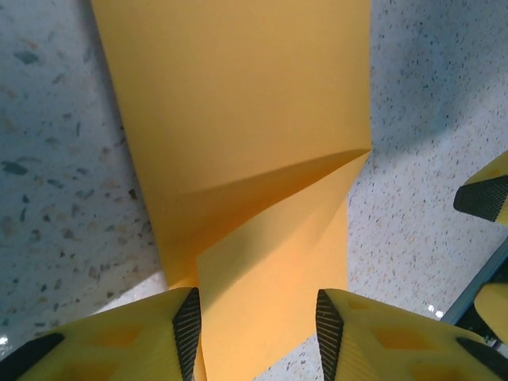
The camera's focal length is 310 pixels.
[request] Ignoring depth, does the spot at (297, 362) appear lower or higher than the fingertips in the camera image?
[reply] Lower.
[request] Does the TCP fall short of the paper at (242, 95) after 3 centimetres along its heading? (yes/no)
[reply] Yes.
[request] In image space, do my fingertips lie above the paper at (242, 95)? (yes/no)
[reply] No.
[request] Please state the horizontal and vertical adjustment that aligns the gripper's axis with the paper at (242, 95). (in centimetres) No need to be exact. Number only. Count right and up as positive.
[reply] -1, 5
